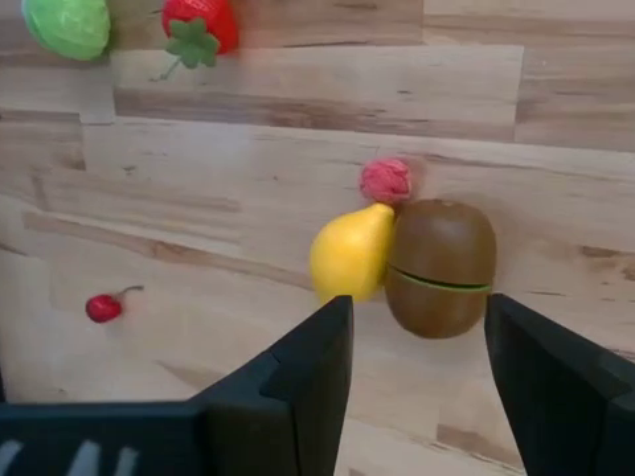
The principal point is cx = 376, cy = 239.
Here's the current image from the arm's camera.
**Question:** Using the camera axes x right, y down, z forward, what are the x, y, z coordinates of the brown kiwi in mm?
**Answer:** [25, 12, 186]

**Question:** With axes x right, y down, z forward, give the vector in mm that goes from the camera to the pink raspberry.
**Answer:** [3, -30, 212]

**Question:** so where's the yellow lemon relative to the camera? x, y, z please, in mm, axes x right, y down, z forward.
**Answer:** [-15, 8, 212]

